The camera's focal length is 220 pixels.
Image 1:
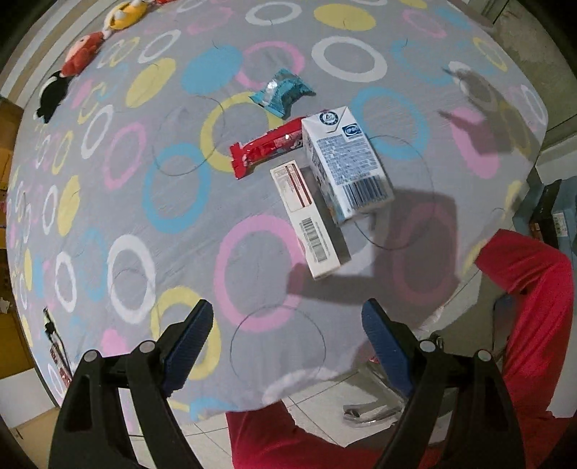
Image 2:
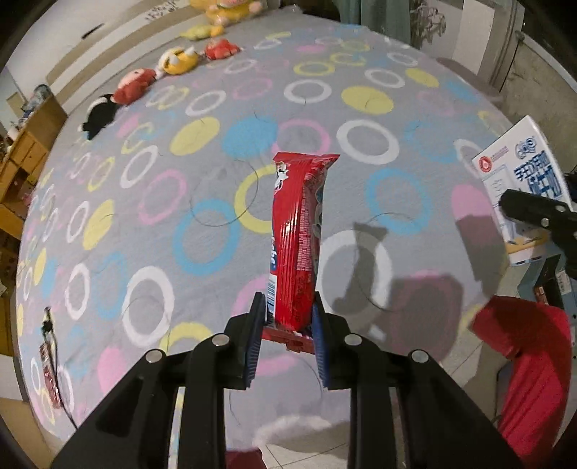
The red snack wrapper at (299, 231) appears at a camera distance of 4.1 inches.
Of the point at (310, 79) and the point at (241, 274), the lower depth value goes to the point at (241, 274).
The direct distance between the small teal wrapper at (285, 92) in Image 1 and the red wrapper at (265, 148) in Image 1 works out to 2.9 inches.
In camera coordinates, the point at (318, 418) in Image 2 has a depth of 7.4 inches.
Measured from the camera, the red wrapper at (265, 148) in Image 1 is 7.9 inches away.
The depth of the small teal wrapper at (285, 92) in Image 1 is 7.8 inches.
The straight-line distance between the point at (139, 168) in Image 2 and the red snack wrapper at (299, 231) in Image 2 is 16.8 inches.
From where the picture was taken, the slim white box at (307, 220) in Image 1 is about 6.9 inches away.
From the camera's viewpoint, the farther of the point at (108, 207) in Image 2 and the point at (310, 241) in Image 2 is the point at (108, 207) in Image 2.
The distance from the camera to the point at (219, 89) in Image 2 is 17.3 inches.
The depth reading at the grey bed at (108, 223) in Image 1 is 9.2 inches.
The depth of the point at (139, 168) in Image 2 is 14.2 inches.
